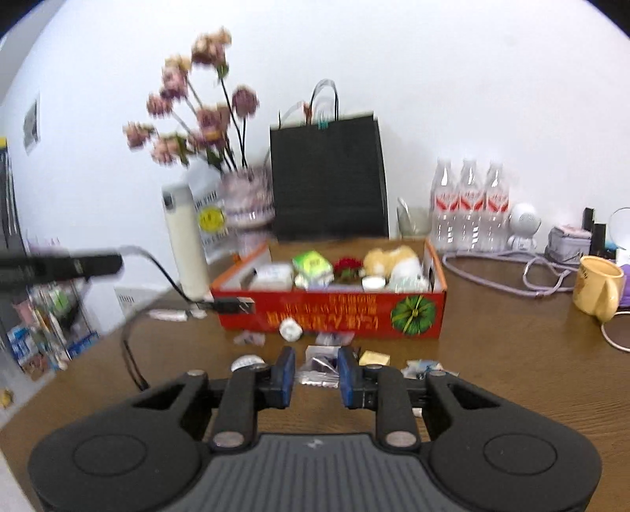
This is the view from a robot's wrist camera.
Q: How far is the spot at [80, 331] from me, looking through this camera, in mm?
A: 1410 millimetres
Q: Find the distance between the spot at [329, 161] and the camera. Use mm.
A: 591 millimetres
Q: From this vantage point, how far off is the spot at [412, 301], in mm?
A: 344 millimetres
Q: If you measured straight from the spot at [542, 386] to the spot at [216, 478] with a ruler, what would you get, in mm?
A: 346 millimetres
